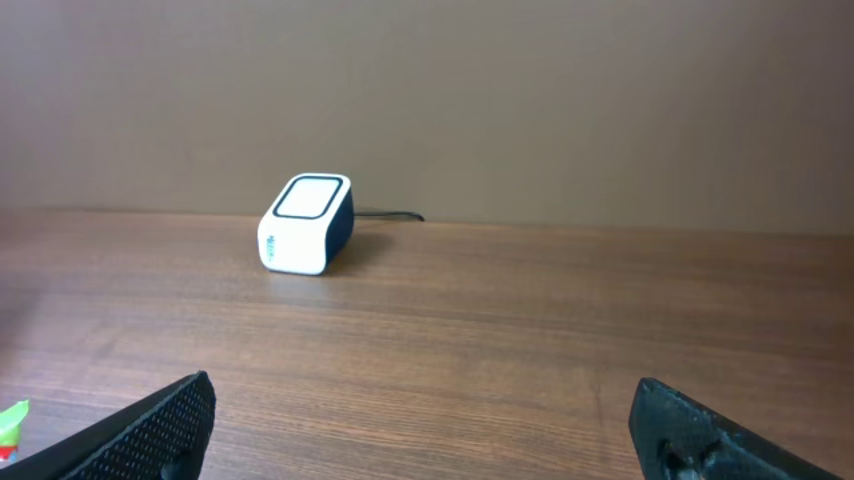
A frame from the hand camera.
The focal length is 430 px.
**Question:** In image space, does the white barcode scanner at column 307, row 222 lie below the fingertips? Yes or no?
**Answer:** No

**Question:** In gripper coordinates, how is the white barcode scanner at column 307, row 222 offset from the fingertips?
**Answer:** 0.136 meters to the left, 0.119 meters down, 0.390 meters forward

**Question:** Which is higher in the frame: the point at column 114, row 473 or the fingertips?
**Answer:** The fingertips

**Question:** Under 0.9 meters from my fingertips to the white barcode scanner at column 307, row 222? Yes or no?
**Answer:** Yes

